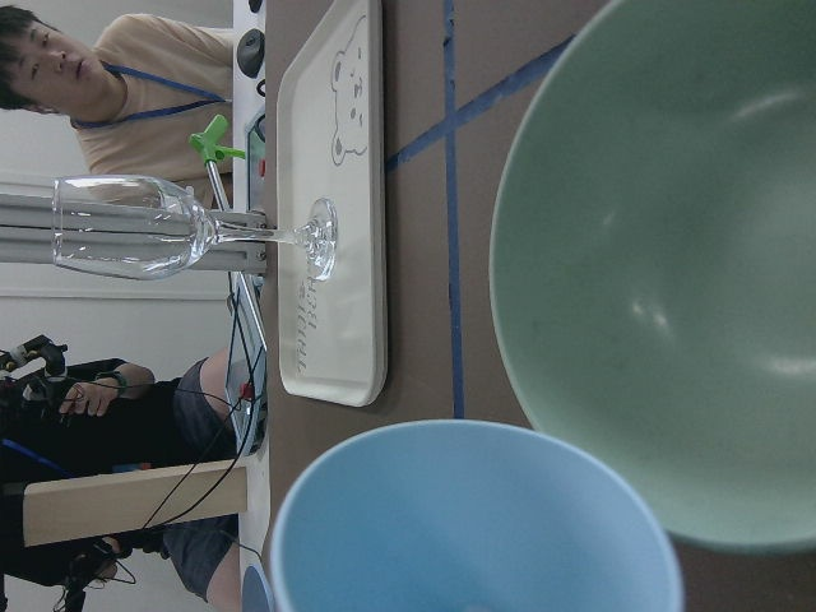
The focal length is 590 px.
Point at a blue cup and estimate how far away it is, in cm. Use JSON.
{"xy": [423, 515], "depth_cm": 16.5}
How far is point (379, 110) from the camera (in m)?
0.40
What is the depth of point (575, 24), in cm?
24.4
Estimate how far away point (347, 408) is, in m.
0.46
